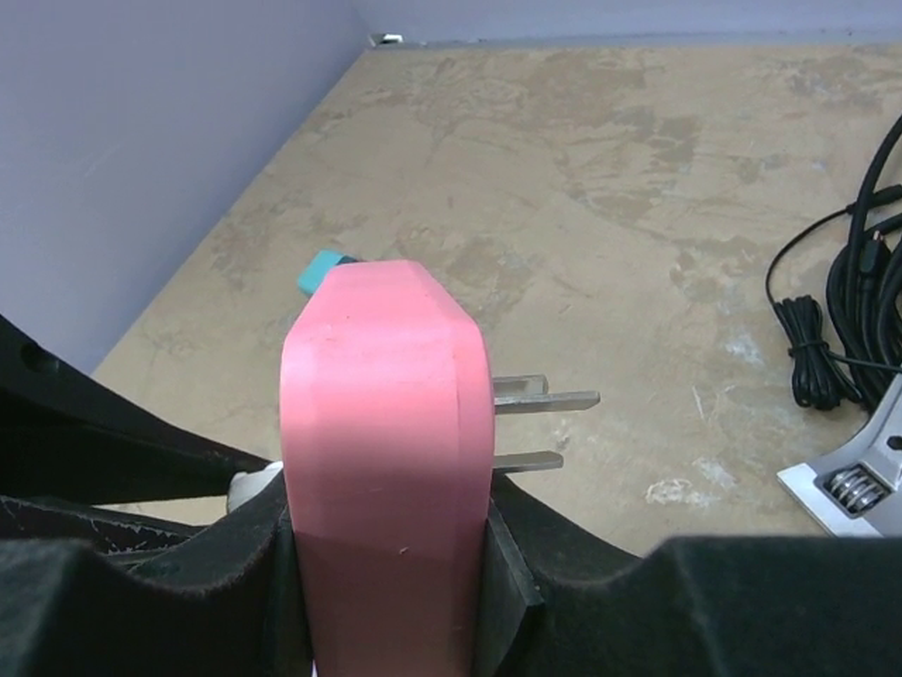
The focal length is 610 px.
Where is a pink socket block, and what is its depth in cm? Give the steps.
Location: (386, 381)
Edge pixels: (285, 468), (491, 468)
Size in pixels = 491 − 285 = 206 px
Actual size ≈ 3.0 cm
Depth = focal length × actual size ÷ size in pixels = 610 × 3.0 ÷ 206 = 8.9 cm
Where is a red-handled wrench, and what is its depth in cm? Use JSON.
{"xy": [856, 487], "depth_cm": 25.5}
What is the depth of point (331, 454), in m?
0.087
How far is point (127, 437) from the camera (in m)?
0.156
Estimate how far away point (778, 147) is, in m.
0.381
